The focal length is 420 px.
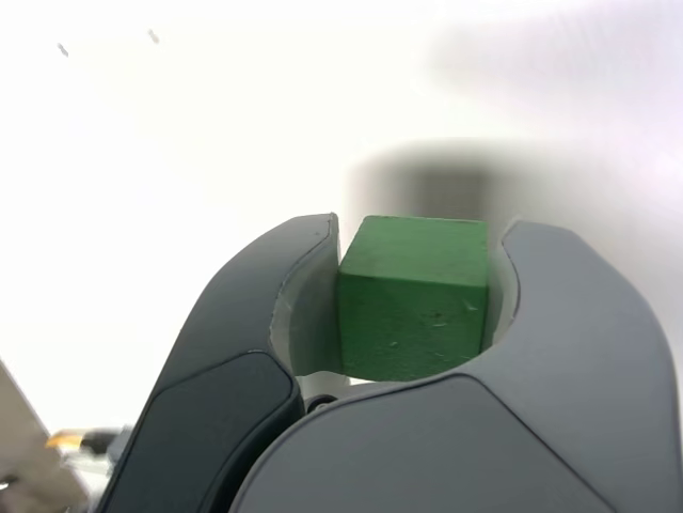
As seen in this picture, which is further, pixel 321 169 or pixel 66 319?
pixel 66 319

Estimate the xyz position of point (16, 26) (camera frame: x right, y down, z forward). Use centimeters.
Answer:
(-17.7, -12.7, 22.8)

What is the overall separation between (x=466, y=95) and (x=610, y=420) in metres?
0.178

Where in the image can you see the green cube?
(414,296)

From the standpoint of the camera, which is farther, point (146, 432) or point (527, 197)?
point (527, 197)

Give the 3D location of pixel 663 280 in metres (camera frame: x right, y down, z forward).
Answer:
(0.179, 0.013, 0.227)

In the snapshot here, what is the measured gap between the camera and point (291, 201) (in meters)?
0.249

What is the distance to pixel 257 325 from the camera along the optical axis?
7.9 centimetres

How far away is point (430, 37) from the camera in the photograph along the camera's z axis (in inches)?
7.52

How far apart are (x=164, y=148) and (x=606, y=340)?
24.6cm

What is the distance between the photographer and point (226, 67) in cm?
21.6

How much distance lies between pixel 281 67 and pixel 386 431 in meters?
0.199

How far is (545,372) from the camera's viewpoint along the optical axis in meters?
0.061

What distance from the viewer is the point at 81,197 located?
279 millimetres

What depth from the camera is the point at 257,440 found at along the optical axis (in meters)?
0.062

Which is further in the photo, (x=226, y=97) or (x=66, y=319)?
(x=66, y=319)

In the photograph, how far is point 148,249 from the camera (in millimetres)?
290

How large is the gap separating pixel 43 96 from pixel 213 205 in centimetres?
11.8
